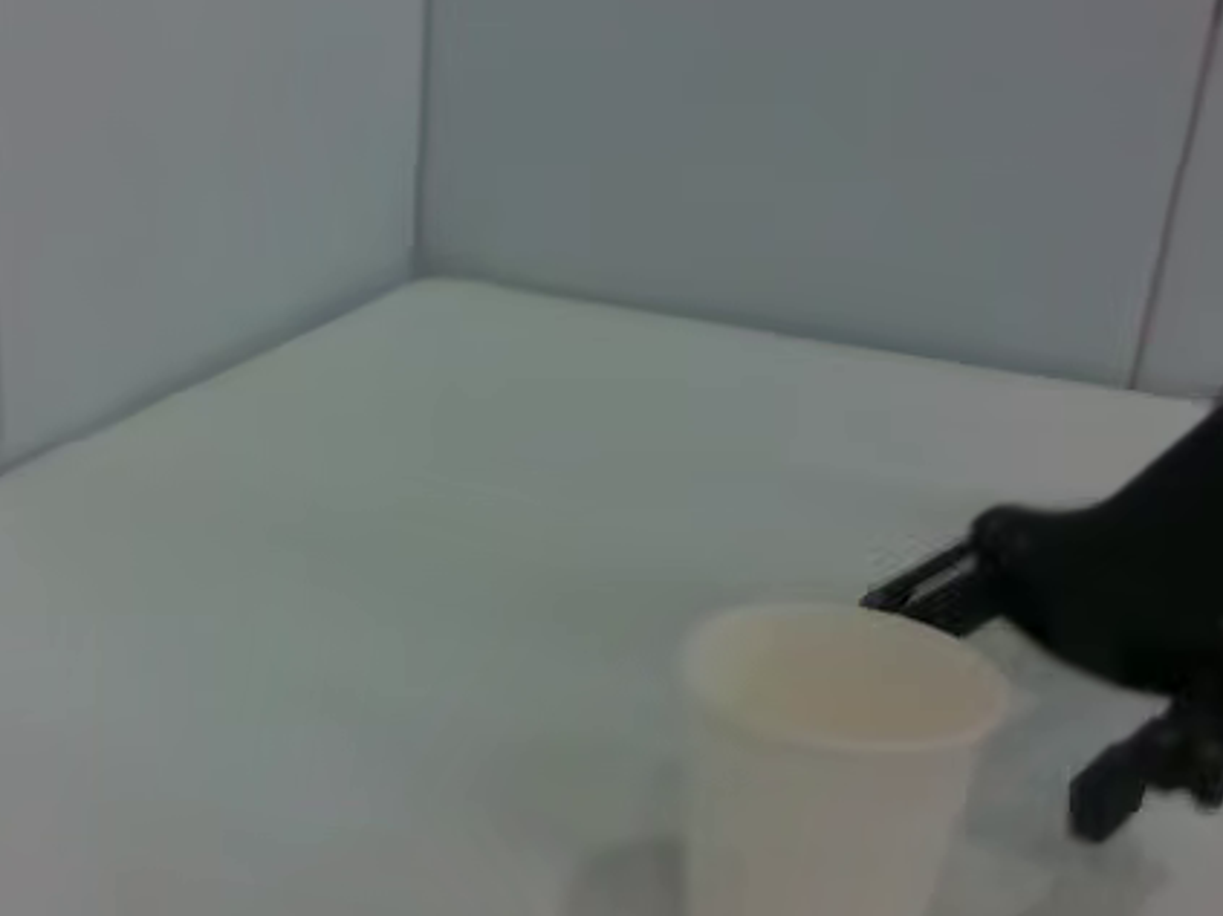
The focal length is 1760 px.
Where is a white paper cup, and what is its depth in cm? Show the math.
Position in the image: (787, 839)
Opposite edges: (690, 759), (945, 854)
Size in the image = sqrt((945 - 690)^2 + (854 - 759)^2) = 272 px
Physical size ≈ 6.0 cm
Depth = focal length * physical size / size in the image = 1760 * 6.0 / 272 = 38.8 cm
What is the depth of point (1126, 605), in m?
0.429
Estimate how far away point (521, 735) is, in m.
0.537
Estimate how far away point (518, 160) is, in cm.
100.2
